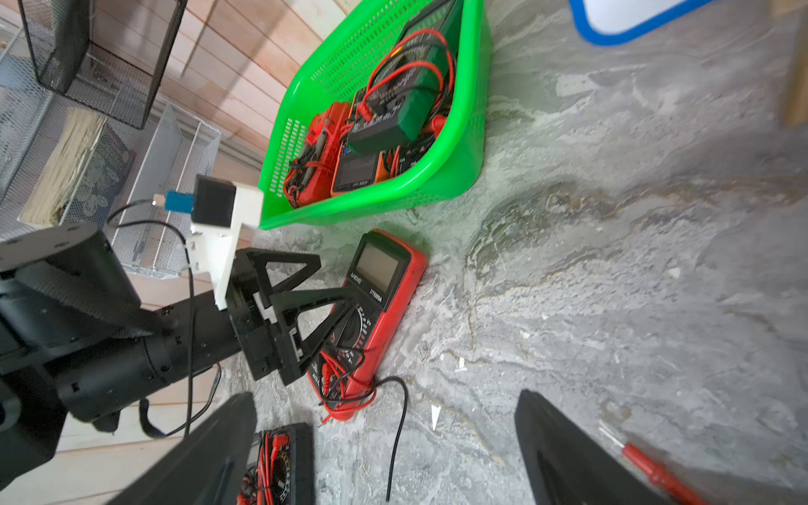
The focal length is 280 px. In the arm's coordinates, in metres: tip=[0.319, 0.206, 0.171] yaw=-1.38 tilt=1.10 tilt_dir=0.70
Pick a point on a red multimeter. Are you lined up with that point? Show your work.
Red multimeter: pixel (388, 265)
Going straight down, the gripper lands at: (548, 399)
Error right in the picture ~ -0.122 m
Error up in the picture ~ 0.117 m
Picture right, in the arm's axes = (cos(yaw), sin(yaw)) = (cos(-1.38), sin(-1.38)) = (0.190, -0.982)
Picture up, in the arm's axes = (-sin(yaw), cos(yaw)) = (0.982, 0.190)
Move = error right * picture right + error up * picture up = -0.122 * (0.190, -0.982) + 0.117 * (0.982, 0.190) = (0.092, 0.142) m
Target = tip + move = (0.319, 0.206) + (0.092, 0.142) = (0.411, 0.348) m
Distance to move = sqrt(0.092**2 + 0.142**2) = 0.169 m
Lined up (within 0.02 m)? 0.169 >= 0.02, so no
